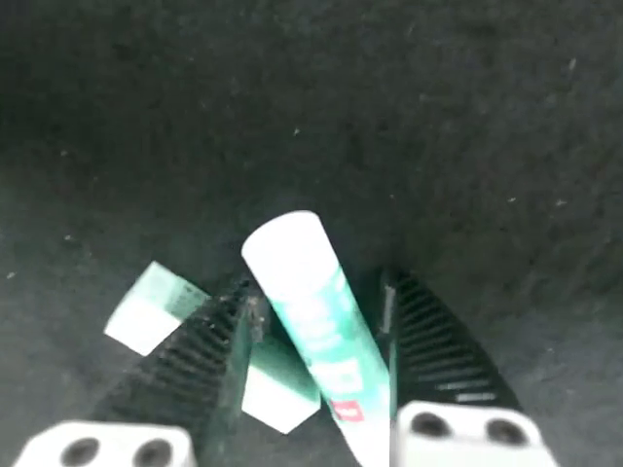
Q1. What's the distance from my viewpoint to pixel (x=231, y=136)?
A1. 105 mm.

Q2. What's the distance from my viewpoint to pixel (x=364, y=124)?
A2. 104 mm.

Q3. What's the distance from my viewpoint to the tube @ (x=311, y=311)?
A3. 111 mm.

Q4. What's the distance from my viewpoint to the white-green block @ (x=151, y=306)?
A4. 113 mm.

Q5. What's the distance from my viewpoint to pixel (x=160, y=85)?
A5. 100 mm.

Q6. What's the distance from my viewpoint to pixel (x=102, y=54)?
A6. 98 mm.

